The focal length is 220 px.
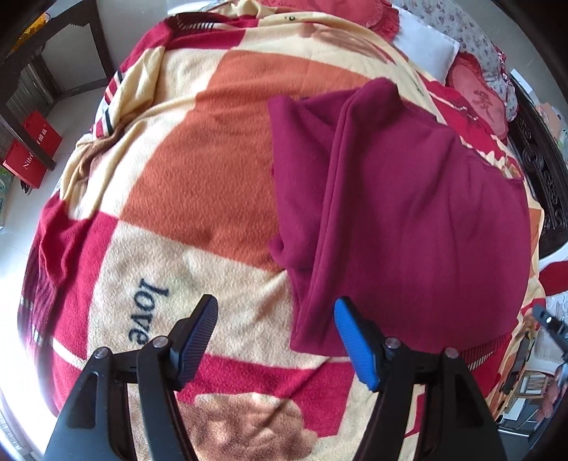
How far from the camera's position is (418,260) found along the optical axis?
0.465ft

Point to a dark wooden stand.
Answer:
(104, 47)

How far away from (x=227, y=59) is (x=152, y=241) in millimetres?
215

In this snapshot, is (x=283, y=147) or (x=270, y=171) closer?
(x=283, y=147)

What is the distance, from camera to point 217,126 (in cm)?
17.4

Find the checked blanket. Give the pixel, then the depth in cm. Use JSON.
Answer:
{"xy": [199, 184], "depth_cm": 16.0}

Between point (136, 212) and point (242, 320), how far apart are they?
0.12 m

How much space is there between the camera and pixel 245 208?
168 millimetres

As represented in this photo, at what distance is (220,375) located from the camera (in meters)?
0.14

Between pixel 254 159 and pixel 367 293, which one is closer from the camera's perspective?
pixel 367 293

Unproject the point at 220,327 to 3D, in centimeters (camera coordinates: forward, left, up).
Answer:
(15.2, 4.1, -6.4)

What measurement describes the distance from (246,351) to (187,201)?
12.4 cm

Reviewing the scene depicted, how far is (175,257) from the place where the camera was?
0.15 m

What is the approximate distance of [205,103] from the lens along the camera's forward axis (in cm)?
17.6

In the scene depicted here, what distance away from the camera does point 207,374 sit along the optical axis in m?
0.14

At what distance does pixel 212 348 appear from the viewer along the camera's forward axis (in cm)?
14.7

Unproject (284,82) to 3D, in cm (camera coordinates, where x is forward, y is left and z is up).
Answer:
(17.3, -1.0, 15.8)

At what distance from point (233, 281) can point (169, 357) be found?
0.10 metres

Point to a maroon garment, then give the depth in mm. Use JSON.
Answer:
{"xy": [408, 199], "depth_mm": 146}
